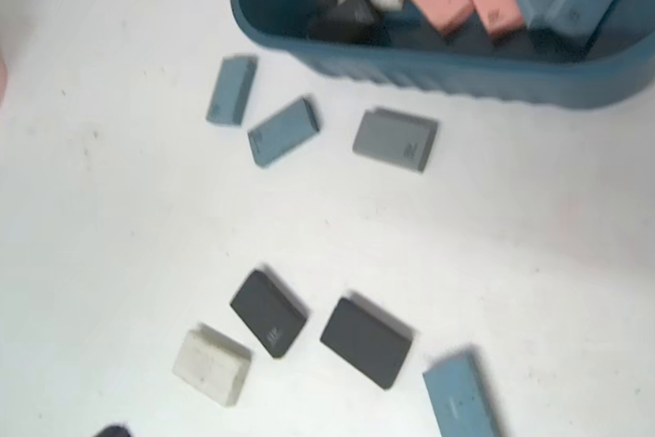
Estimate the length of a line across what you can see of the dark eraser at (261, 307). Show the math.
True size ~ 4.5 cm
Edge pixels: (241, 286), (294, 340)
Apparent size = sqrt((294 - 241)**2 + (340 - 286)**2) = 76 px
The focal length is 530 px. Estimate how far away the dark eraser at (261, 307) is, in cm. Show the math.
Distance = focal length * true size / apparent size = 530 * 4.5 / 76 = 31.4 cm
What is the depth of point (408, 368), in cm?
27.0
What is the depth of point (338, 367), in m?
0.285
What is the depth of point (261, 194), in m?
0.339
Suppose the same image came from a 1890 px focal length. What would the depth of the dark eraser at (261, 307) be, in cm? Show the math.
Distance = focal length * true size / apparent size = 1890 * 4.5 / 76 = 111.9 cm
